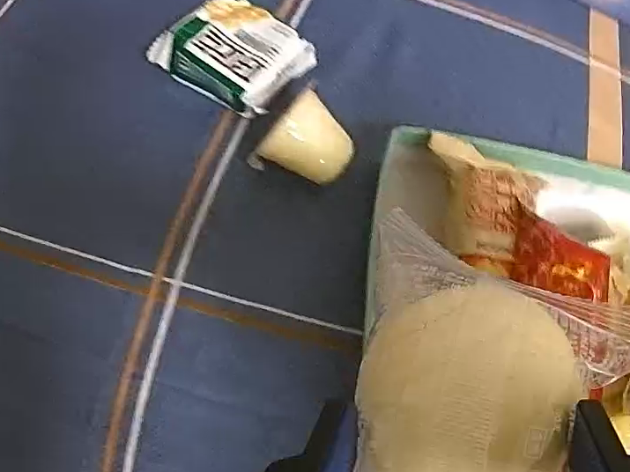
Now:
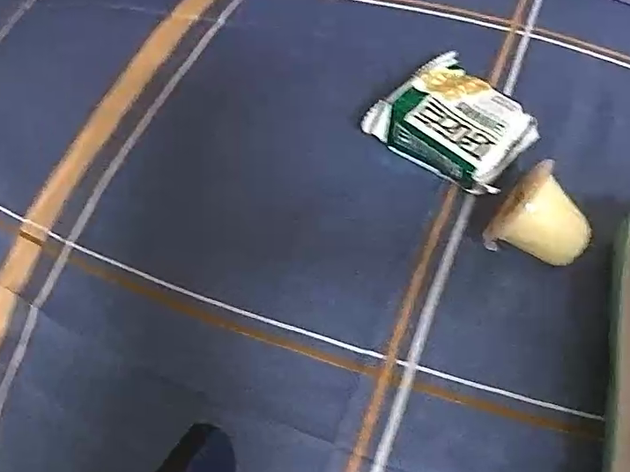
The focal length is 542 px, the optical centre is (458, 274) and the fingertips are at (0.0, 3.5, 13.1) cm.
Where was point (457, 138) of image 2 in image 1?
[230, 63]
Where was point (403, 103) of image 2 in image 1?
[184, 32]
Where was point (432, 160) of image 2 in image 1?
[208, 86]
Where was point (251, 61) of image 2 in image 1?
[64, 1]
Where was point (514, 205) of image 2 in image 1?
[278, 125]
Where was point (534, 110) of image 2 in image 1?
[315, 38]
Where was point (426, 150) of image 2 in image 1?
[203, 75]
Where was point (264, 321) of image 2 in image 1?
[50, 246]
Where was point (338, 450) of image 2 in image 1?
[111, 367]
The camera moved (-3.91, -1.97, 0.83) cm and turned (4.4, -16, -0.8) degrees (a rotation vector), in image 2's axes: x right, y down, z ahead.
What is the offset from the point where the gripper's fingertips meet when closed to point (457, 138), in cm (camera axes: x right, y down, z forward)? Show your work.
In image 1: (230, 63)
Lens distortion: too large to triangulate
Depth ~ 25.2 cm
Right of the camera = (x - centre x) * depth / focal length = (457 - 458) * 25.2 / 542 = 0.0 cm
Down from the camera = (y - centre y) * depth / focal length = (138 - 274) * 25.2 / 542 = -6.3 cm
From the fingertips = (right, down, depth) - fingertips = (0.0, -6.3, 25.2) - (0.0, 3.5, 13.1) = (0.0, -9.8, 12.1) cm
Is that point where the fingertips would close? no
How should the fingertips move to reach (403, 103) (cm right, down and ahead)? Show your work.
In image 1: (184, 32)
Lens distortion: too large to triangulate
Depth ~ 25.5 cm
Right of the camera ~ -2.7 cm
Down from the camera ~ -8.4 cm
From the fingertips = (right, down, depth) - fingertips = (-2.7, -8.4, 25.5) - (0.0, 3.5, 13.1) = (-2.7, -11.9, 12.4) cm
Is that point where the fingertips would close? no
